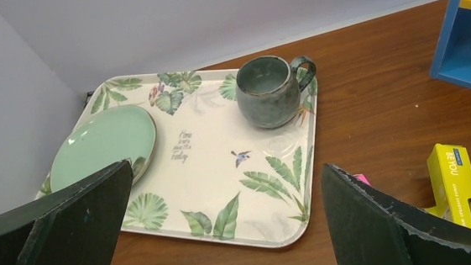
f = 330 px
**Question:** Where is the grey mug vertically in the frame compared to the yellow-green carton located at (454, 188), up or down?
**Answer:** up

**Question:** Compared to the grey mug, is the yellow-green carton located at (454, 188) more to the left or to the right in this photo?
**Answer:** right

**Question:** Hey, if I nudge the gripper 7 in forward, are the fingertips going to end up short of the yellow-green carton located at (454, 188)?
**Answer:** Nope

